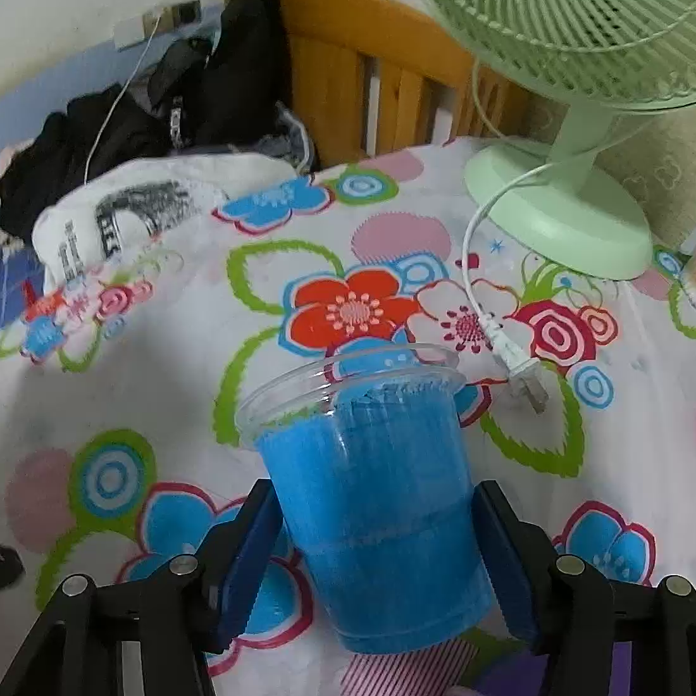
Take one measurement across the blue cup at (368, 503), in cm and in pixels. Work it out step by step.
Physical span ≈ 5.4 cm
Endpoints: (288, 528), (469, 474)
Span in pixels = √((469 − 288)² + (528 − 474)²) = 189 px
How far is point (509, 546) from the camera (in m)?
0.084
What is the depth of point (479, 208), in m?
0.244
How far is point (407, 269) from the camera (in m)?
0.222
